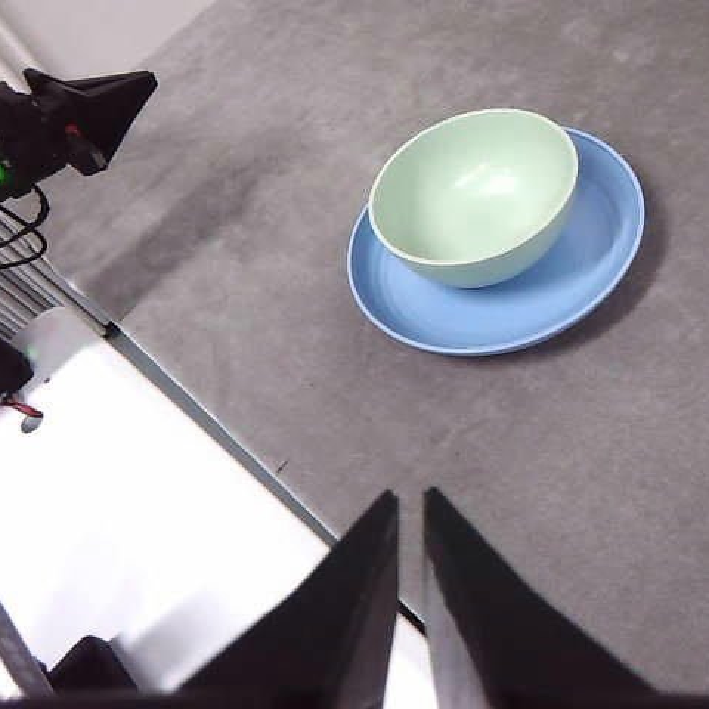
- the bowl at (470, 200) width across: 13.4 cm
